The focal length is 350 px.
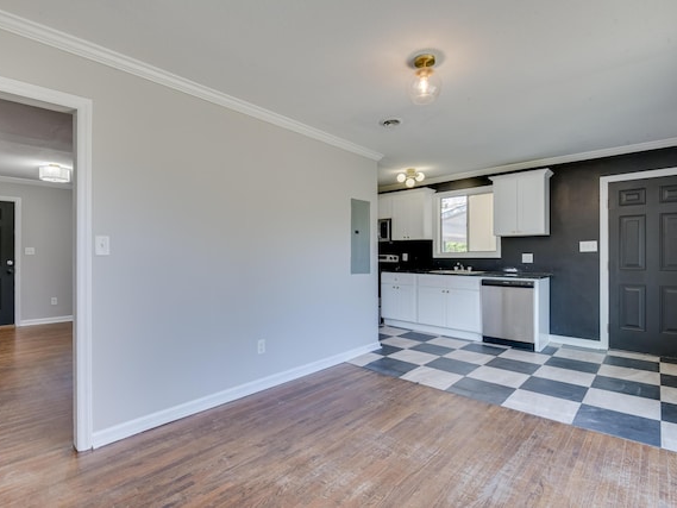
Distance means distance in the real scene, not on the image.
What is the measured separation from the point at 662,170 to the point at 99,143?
5435 millimetres

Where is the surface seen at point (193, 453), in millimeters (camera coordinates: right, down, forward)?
(-872, 1196, 2078)

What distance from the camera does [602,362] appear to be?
3.91 metres

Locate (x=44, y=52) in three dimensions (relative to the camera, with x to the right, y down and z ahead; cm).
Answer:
(-166, -114, 193)

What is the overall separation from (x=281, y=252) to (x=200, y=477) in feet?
6.01

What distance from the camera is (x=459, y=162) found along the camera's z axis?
15.7 feet

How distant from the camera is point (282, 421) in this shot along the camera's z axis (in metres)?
2.51

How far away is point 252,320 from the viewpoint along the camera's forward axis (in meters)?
2.98

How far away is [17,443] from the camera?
2146 mm

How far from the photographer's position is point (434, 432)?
7.87 ft

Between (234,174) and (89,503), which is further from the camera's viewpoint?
(234,174)

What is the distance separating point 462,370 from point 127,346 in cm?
300

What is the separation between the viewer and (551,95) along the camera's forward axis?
2805 millimetres

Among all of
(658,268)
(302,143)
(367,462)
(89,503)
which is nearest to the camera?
(89,503)

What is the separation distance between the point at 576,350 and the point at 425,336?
69.7 inches

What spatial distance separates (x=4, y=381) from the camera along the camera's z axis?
3.17 metres

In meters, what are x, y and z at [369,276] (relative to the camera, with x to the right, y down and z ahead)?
(0.37, 0.27, 4.29)

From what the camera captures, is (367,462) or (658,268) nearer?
(367,462)

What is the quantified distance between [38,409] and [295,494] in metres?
2.25

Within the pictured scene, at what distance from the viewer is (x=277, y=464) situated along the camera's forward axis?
200 centimetres

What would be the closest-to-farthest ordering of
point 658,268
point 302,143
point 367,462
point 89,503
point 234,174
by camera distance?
1. point 89,503
2. point 367,462
3. point 234,174
4. point 302,143
5. point 658,268

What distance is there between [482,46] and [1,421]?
4053 mm

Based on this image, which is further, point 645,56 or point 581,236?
point 581,236
